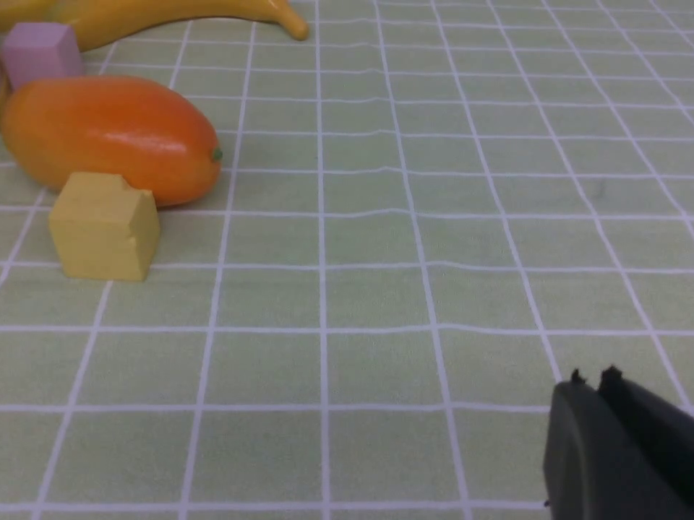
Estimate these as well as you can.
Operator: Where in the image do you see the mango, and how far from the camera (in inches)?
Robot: 110,137, 12 inches
